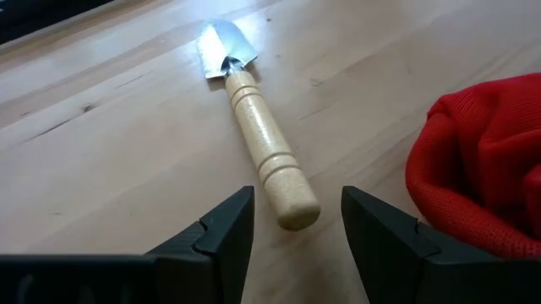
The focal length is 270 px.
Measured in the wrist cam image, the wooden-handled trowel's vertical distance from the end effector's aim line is 6 cm up.
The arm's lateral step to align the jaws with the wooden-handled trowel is 4 cm left.
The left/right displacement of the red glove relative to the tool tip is 5 cm right.
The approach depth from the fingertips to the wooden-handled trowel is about 11 cm.
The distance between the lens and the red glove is 8 cm.
